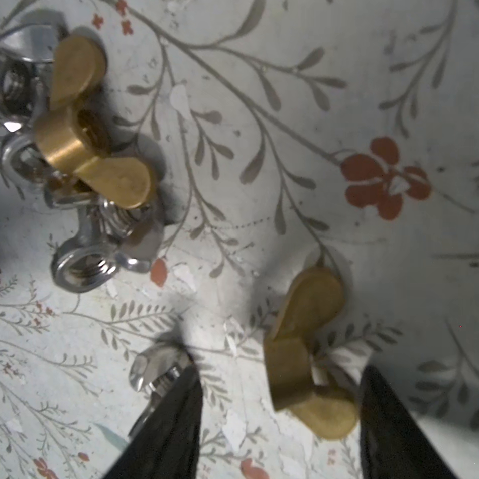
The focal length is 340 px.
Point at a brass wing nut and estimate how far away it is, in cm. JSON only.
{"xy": [322, 406], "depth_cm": 9.4}
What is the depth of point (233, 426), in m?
0.122
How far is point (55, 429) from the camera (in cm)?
17.6
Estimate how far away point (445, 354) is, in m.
0.085
